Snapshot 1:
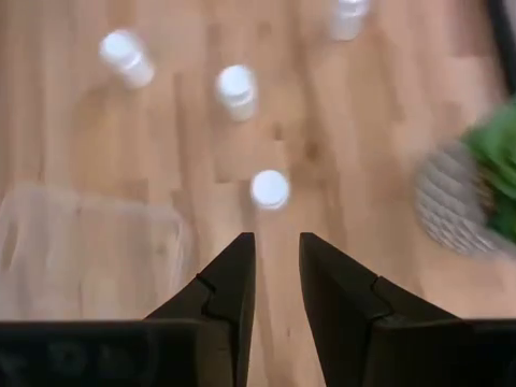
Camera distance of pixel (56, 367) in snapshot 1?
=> 3.5 cm
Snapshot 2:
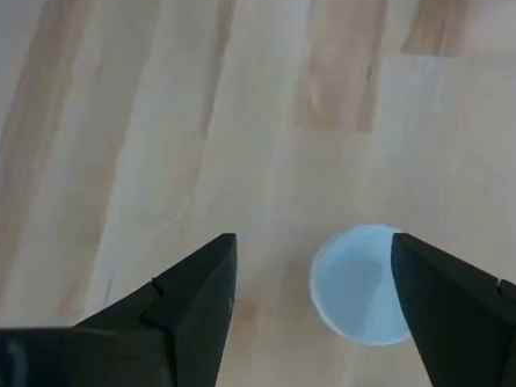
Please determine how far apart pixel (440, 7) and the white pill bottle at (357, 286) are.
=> 17.7 cm
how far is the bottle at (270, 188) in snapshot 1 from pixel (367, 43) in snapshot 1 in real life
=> 22.5 cm
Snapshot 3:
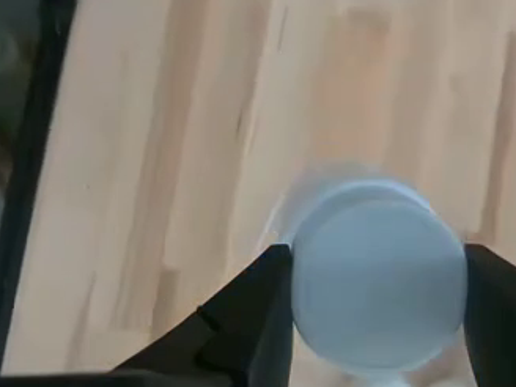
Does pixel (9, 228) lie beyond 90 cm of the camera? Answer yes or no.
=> no
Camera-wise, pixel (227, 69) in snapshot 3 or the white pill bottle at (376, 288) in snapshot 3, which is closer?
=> the white pill bottle at (376, 288) in snapshot 3
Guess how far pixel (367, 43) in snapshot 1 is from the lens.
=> 44.0 cm
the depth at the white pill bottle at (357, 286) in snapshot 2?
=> 10.9 cm
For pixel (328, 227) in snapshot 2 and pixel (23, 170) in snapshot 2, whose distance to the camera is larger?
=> pixel (23, 170) in snapshot 2
